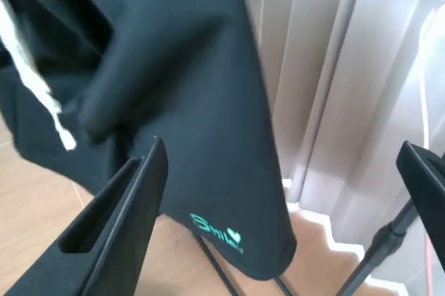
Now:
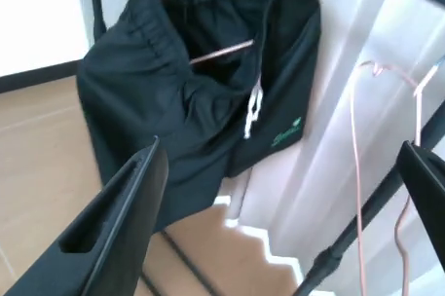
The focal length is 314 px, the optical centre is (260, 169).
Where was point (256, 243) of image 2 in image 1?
[318, 230]
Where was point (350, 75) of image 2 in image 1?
[422, 36]
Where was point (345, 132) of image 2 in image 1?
[416, 104]
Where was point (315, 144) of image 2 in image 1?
[381, 120]
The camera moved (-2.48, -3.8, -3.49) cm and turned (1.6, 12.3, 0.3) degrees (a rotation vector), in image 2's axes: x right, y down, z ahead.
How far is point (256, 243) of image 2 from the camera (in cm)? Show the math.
Same point in image 1: (318, 230)
Lens distortion: small
Without the rotation = (318, 230) rotated by (-1.6, -12.3, -0.3) degrees = (250, 238)
Shift in x = 250 − 256 = -6 px, too small to triangulate
Depth by eye ≈ 143.3 cm
